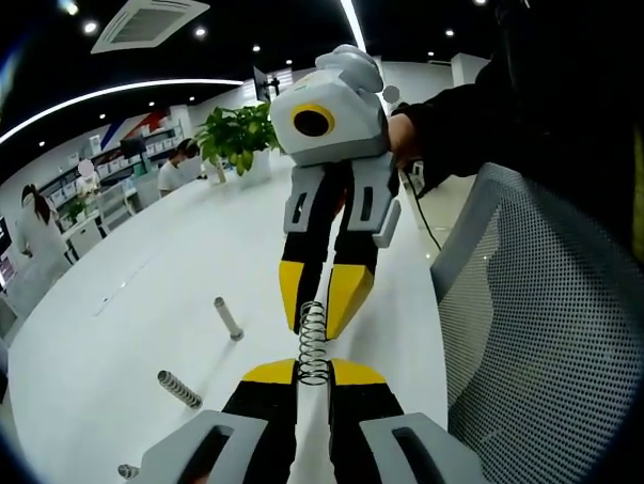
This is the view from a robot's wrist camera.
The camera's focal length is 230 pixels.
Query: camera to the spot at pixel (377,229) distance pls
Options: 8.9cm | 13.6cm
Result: 13.6cm
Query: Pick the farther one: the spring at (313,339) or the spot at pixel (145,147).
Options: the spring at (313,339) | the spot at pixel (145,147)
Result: the spot at pixel (145,147)
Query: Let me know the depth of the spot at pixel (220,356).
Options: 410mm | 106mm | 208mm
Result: 208mm
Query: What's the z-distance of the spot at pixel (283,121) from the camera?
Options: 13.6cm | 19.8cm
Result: 13.6cm
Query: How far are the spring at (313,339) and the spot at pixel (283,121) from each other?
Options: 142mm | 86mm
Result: 142mm
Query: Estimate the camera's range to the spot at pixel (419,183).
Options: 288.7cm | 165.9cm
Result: 288.7cm
